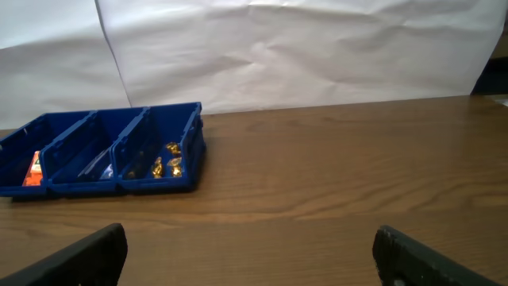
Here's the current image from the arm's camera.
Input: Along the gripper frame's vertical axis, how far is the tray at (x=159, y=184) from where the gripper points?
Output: down 6 in
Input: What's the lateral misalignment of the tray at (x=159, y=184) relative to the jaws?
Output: left 5 in
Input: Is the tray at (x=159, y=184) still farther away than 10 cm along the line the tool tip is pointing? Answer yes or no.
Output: yes
